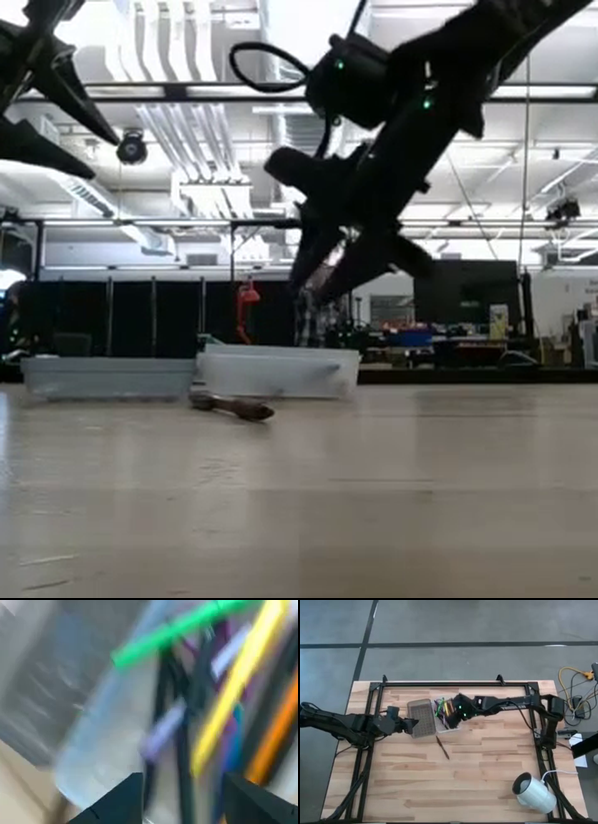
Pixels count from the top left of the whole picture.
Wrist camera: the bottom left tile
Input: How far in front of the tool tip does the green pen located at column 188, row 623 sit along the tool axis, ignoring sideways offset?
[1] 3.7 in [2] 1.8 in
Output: 1
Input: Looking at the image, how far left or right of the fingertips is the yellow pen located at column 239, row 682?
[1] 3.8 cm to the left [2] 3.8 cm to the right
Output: 2
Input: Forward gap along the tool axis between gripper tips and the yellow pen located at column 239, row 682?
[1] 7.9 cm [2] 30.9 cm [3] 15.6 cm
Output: 1
